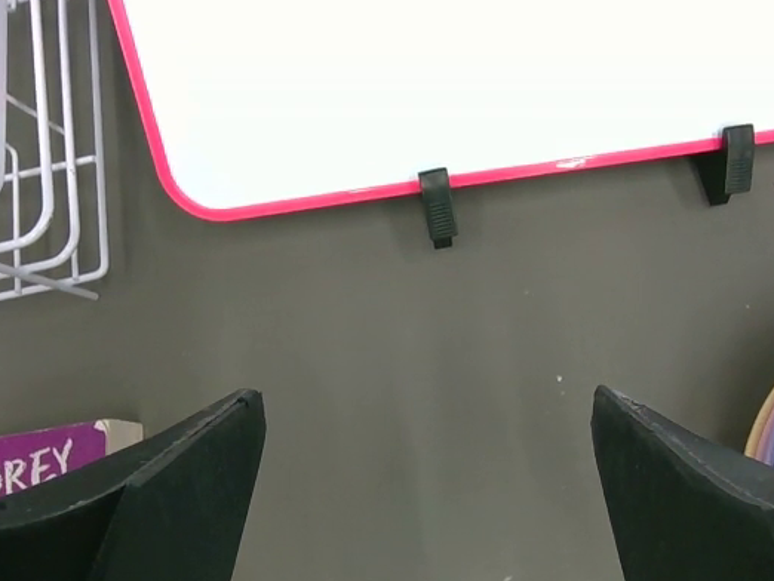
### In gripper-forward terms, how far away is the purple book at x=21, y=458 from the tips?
0.033 metres.

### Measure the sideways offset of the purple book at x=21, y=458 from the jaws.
Left: 0.173 metres.

